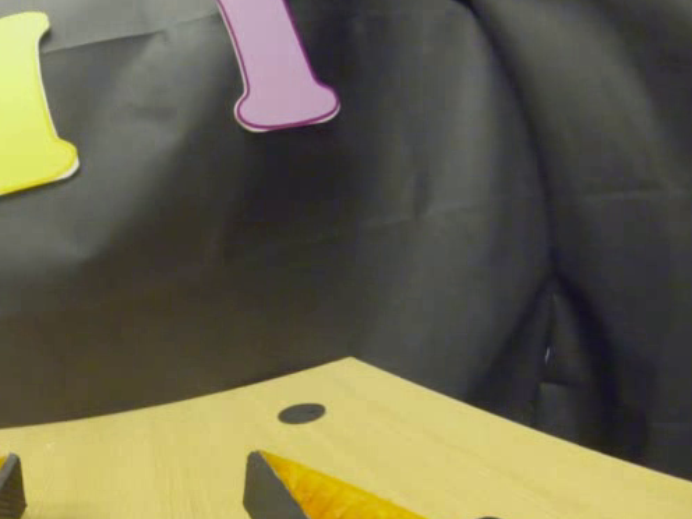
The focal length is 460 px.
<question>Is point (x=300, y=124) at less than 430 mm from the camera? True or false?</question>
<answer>false</answer>
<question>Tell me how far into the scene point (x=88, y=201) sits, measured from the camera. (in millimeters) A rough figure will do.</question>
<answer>471</answer>
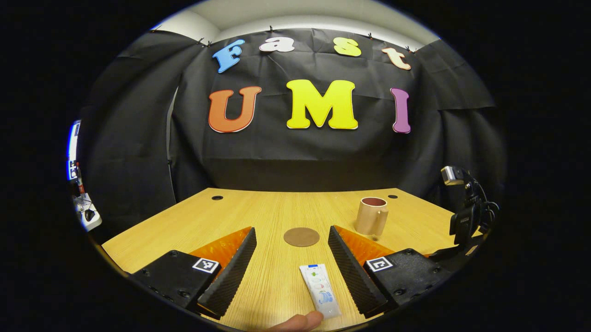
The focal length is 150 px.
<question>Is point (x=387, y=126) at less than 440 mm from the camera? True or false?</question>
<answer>false</answer>
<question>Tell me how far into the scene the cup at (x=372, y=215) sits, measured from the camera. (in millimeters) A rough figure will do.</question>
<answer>307</answer>
